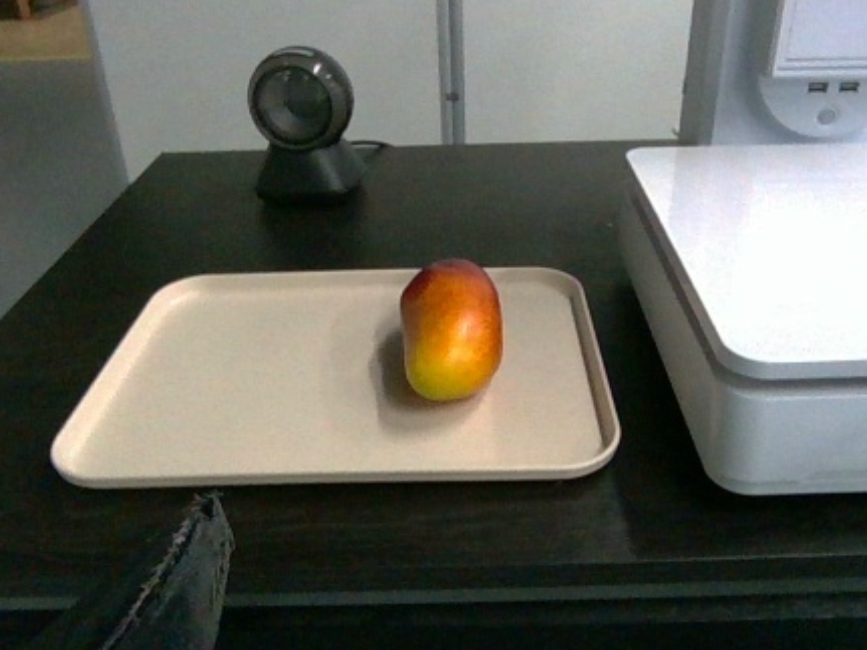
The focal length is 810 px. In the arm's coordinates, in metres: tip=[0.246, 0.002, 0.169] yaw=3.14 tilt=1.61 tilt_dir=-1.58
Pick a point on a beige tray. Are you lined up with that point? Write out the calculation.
Beige tray: pixel (260, 399)
Going straight down, the gripper lands: below the image
Offset right in the image ~ -0.137 m
Offset up in the image ~ 0.325 m
Image right, in the arm's axes = (cos(yaw), sin(yaw)) = (cos(3.14), sin(3.14)) = (-1.000, 0.002)
Image up, in the arm's axes = (-sin(yaw), cos(yaw)) = (-0.002, -1.000)
Move = offset right * image right + offset up * image up = -0.137 * (-1.000, 0.002) + 0.325 * (-0.002, -1.000) = (0.136, -0.325) m
Target = tip + move = (0.246, 0.002) + (0.136, -0.325) = (0.382, -0.323) m
Distance to move = sqrt(0.136**2 + (-0.325)**2) = 0.352 m
Lined up (within 0.02 m)? 0.352 >= 0.02, so no
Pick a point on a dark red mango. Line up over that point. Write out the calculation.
Dark red mango: pixel (453, 331)
Going straight down, the gripper lands: below the image
Offset right in the image ~ -0.022 m
Offset up in the image ~ 0.315 m
Image right, in the arm's axes = (cos(yaw), sin(yaw)) = (cos(3.14), sin(3.14)) = (-1.000, 0.002)
Image up, in the arm's axes = (-sin(yaw), cos(yaw)) = (-0.002, -1.000)
Move = offset right * image right + offset up * image up = -0.022 * (-1.000, 0.002) + 0.315 * (-0.002, -1.000) = (0.021, -0.315) m
Target = tip + move = (0.246, 0.002) + (0.021, -0.315) = (0.267, -0.313) m
Distance to move = sqrt(0.021**2 + (-0.315)**2) = 0.316 m
Already lined up (within 0.02 m)? 0.316 >= 0.02, so no
